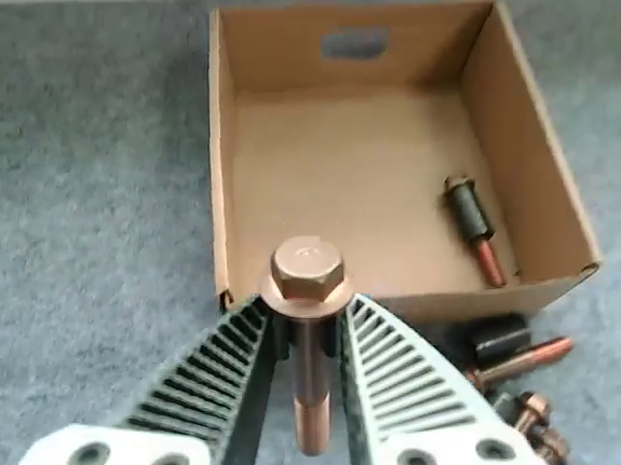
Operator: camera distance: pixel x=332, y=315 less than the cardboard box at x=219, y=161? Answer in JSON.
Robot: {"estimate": true}
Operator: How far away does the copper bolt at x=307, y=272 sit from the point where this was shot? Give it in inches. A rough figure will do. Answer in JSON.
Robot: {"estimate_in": 4}
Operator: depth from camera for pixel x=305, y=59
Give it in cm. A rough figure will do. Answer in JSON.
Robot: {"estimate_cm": 32}
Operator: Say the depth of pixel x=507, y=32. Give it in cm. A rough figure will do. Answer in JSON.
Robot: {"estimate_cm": 29}
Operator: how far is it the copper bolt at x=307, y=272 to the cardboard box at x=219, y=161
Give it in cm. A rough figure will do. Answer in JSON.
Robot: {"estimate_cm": 15}
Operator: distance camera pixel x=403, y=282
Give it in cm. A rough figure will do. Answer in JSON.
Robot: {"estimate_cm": 28}
